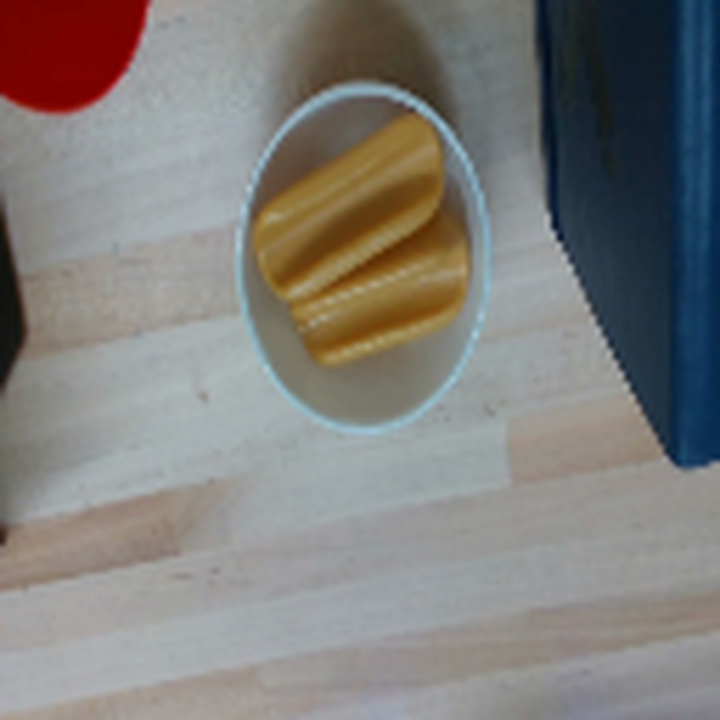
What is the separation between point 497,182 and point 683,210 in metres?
0.160

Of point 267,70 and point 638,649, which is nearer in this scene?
point 267,70

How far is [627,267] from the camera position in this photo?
0.223 metres

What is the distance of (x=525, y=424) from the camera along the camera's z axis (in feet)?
1.241

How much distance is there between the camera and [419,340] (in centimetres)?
32.4

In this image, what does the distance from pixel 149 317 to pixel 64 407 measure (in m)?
0.064

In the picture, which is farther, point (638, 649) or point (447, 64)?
point (638, 649)

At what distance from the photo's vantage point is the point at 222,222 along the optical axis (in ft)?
1.101

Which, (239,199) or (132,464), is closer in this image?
(239,199)

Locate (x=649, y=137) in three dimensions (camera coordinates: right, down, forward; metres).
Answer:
(0.077, -0.044, 0.187)

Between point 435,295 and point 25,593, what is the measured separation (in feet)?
0.932

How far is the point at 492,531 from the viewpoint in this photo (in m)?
0.405

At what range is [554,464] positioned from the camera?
1.271 feet

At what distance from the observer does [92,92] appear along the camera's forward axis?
9.13 inches

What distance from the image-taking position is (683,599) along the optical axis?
1.392ft

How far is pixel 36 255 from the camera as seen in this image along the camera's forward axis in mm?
342

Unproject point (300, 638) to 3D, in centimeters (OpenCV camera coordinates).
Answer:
(-3.7, 13.0, 43.1)

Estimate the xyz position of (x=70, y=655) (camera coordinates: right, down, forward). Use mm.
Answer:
(-179, 137, 432)

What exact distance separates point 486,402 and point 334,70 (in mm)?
152

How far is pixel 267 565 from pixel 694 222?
0.299 metres

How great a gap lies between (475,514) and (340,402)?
122mm
